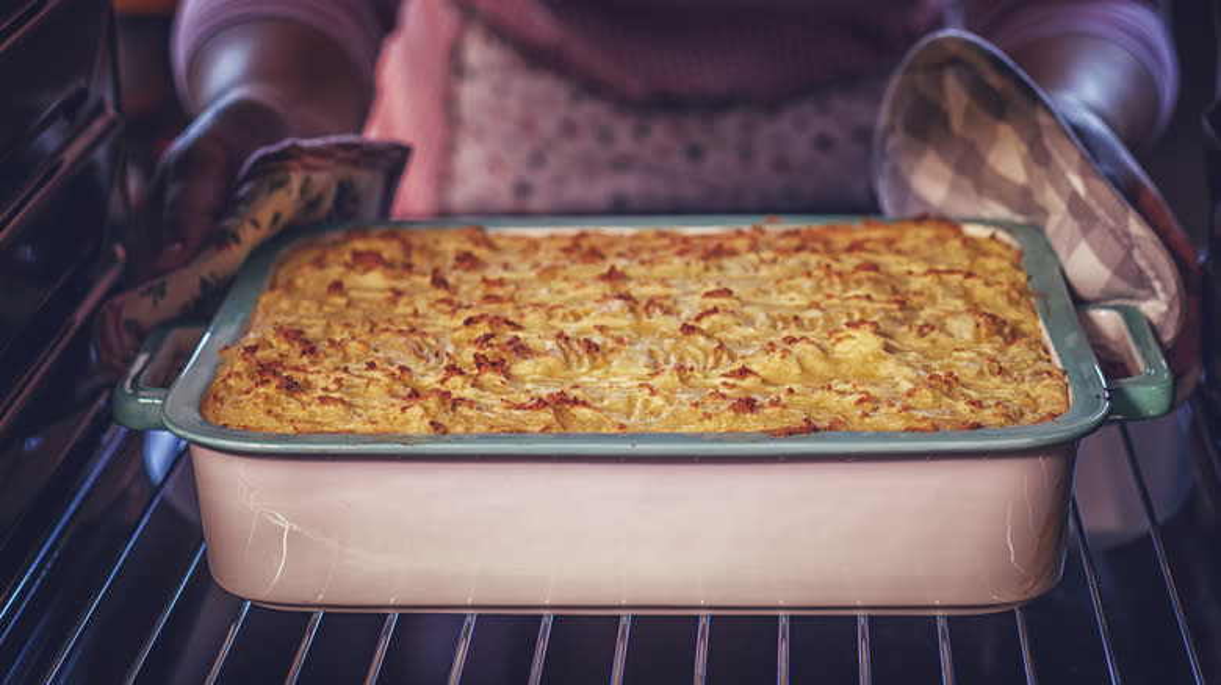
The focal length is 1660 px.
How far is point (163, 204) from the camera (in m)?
0.709
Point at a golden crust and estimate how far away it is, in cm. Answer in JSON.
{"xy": [641, 332], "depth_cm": 65.3}
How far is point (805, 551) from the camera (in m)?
0.558
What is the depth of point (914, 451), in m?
0.542
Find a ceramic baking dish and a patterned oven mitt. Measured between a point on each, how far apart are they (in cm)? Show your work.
Ceramic baking dish: at (647, 498), depth ≈ 55.5 cm
Patterned oven mitt: at (1037, 180), depth ≈ 71.0 cm
Gap in the image plane ≈ 20.9 cm
Depth gap = 71.0 - 55.5 = 15.5 cm
Total distance = √(gap in the image plane² + depth gap²) = √(20.9² + 15.5²) = 26.0 cm
